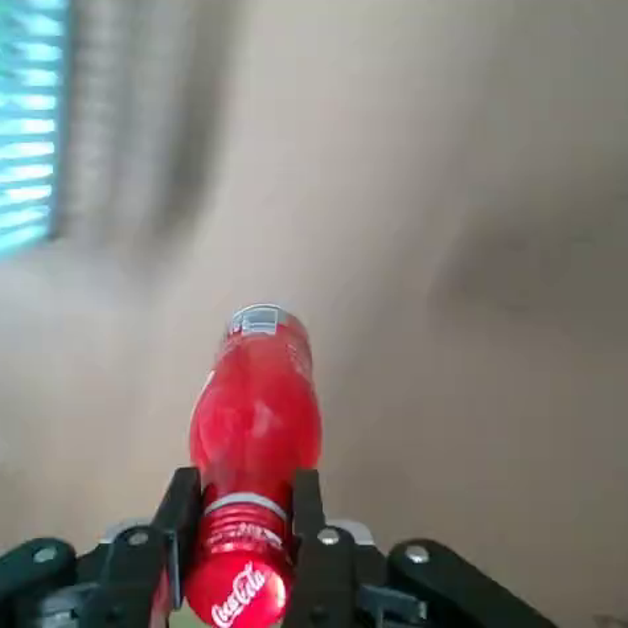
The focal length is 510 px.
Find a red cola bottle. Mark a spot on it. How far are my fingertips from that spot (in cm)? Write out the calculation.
Where the fingertips would meet: pixel (248, 492), depth ≈ 15.6 cm
Red cola bottle: pixel (255, 429), depth ≈ 16.3 cm
Ahead = object depth - fingertip depth = 16.3 - 15.6 = 0.7 cm
Right of the fingertips ≈ 0.2 cm
Down from the fingertips ≈ -1.8 cm
Total distance = √(ahead² + right² + down²) = √(0.7² + 0.2² + (-1.8)²) = 1.9 cm
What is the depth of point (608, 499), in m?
0.472
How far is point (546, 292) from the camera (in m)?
0.423
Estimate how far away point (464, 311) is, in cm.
44.1
